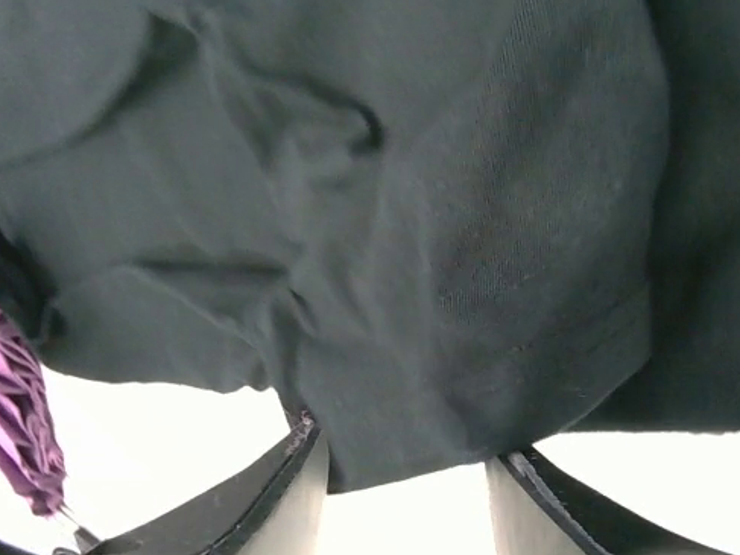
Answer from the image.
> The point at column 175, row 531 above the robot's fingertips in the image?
no
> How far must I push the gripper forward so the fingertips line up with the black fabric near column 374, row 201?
about 7.5 cm
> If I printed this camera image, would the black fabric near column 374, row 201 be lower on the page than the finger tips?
no
